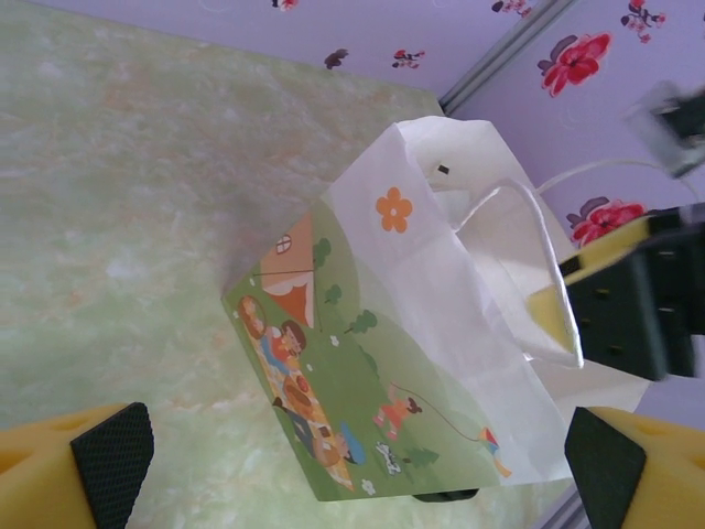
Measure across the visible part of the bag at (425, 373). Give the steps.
Actual span ~ 20.8 cm
Edges: (336, 181), (479, 488)
Span in the image = sqrt((479 - 336)**2 + (488 - 181)**2) = 339 px
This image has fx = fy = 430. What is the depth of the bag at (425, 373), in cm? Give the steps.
Distance = focal length * actual span / span in the image = 430 * 20.8 / 339 = 26.4 cm
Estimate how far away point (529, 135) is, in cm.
79.4
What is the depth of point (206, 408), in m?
0.374
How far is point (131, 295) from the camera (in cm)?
37.8
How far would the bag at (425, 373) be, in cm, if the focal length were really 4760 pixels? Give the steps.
Distance = focal length * actual span / span in the image = 4760 * 20.8 / 339 = 292.1 cm
